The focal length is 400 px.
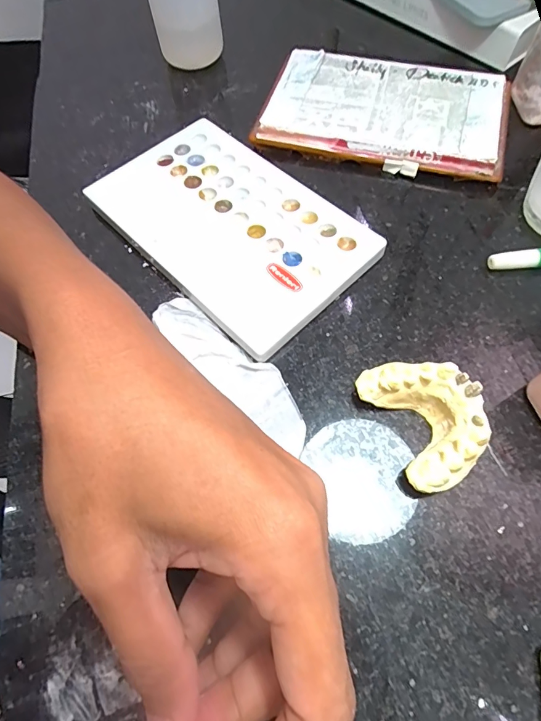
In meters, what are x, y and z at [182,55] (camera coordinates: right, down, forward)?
(-0.064, -0.221, 0.294)

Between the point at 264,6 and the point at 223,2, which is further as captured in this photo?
the point at 264,6

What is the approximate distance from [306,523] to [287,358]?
3.95 inches

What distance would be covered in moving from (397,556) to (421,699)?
4.4cm

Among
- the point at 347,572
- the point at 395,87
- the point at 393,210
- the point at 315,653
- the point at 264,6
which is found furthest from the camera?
the point at 264,6

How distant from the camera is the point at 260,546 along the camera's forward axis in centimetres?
10.2

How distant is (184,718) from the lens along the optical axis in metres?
0.11

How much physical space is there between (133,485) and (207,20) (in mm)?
326

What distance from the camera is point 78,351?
0.12 m

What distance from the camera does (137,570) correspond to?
4.38 inches

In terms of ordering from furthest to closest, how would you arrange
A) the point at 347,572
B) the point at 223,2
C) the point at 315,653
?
the point at 223,2
the point at 347,572
the point at 315,653

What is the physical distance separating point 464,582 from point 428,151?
22.4cm

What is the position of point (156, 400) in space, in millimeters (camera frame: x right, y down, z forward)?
(-33, 11, 117)

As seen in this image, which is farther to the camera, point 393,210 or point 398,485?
point 393,210

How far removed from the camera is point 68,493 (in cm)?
11.0

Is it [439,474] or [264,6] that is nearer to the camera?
[439,474]

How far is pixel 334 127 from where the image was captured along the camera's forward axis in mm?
250

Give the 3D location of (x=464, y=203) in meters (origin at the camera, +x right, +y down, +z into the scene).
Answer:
(0.114, -0.092, 0.237)

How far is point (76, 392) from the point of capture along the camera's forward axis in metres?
0.12

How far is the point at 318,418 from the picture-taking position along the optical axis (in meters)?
0.18

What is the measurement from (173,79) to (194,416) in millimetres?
297

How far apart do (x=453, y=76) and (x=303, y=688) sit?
0.33 m

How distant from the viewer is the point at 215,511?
0.10 metres
